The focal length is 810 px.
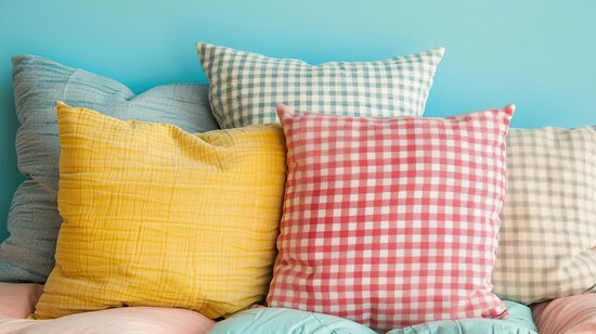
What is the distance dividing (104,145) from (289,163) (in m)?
0.37

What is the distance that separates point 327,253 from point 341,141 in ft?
0.72

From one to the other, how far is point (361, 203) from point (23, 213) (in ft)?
2.71

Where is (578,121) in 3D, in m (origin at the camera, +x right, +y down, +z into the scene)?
(0.69, -0.11, 1.99)

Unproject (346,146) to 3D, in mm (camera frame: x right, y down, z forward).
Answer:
(93, -38, 1558)

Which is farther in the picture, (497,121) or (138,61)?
(138,61)

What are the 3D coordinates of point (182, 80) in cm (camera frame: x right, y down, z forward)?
(-30, -22, 209)

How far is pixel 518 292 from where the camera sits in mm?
1618

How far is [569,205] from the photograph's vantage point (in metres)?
1.64

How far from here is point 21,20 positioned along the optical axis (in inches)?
82.9

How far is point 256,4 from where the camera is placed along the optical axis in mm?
2041

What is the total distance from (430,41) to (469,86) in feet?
0.48

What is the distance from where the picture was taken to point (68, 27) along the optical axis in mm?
2097

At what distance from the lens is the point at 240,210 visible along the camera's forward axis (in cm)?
159

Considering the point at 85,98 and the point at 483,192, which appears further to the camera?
the point at 85,98

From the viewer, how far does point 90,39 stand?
209 centimetres

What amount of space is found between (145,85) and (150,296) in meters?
0.72

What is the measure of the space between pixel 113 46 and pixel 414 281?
1.05 m

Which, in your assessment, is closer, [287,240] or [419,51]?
[287,240]

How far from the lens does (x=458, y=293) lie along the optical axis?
1.49m

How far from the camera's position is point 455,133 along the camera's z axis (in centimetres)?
155
